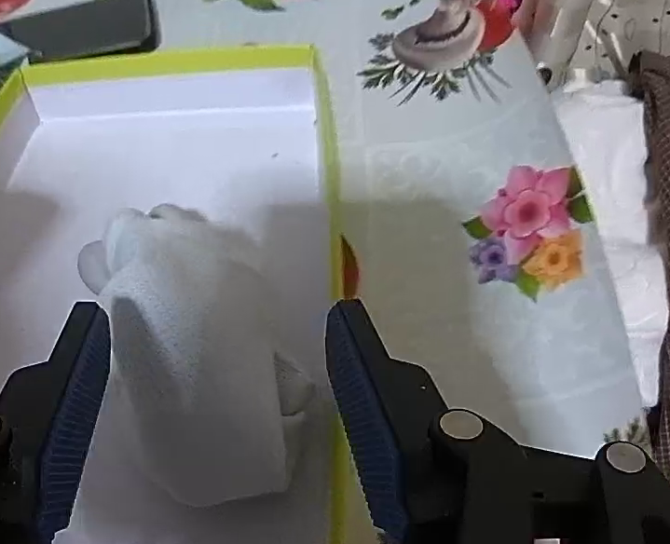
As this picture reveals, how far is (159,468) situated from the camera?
135 mm

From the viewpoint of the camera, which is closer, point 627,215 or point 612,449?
point 612,449

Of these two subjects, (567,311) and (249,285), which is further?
(567,311)

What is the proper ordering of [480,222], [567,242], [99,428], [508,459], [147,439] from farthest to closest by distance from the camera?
[480,222] > [567,242] > [99,428] > [147,439] > [508,459]

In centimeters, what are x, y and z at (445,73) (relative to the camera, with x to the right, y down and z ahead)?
(5.8, -9.5, 26.9)

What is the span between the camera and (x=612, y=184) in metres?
0.434

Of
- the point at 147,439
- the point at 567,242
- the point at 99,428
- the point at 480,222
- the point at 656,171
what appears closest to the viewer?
the point at 147,439

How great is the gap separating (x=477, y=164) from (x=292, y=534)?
0.159 m

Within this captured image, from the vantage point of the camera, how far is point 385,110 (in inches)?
10.50

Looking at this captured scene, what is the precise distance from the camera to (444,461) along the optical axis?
3.22 inches

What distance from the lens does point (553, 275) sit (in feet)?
0.634

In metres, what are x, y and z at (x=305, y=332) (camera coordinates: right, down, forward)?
(-0.010, 0.020, 0.195)

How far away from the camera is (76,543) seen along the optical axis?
5.76 inches

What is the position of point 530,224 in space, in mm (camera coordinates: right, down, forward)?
(74, -15, 207)

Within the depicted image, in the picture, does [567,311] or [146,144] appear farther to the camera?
[146,144]

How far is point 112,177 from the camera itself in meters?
0.238

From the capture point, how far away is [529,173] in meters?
0.216

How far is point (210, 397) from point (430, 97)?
188 millimetres

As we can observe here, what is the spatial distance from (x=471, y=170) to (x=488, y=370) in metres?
0.087

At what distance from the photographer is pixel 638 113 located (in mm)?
443

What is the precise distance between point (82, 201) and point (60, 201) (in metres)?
0.011

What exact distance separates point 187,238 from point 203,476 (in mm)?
65

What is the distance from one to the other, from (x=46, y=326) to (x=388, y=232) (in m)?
0.135
